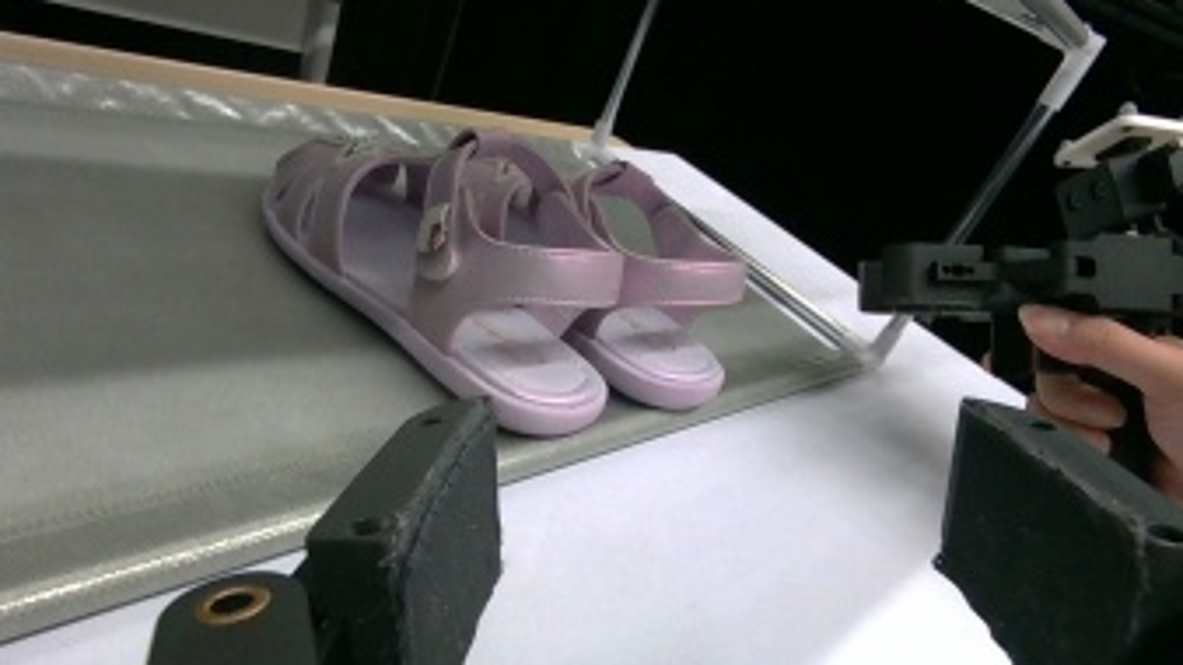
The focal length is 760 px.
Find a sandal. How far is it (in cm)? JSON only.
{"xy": [372, 215], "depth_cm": 29.8}
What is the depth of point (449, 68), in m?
1.72
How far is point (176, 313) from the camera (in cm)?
23.0
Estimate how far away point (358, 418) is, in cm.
22.7
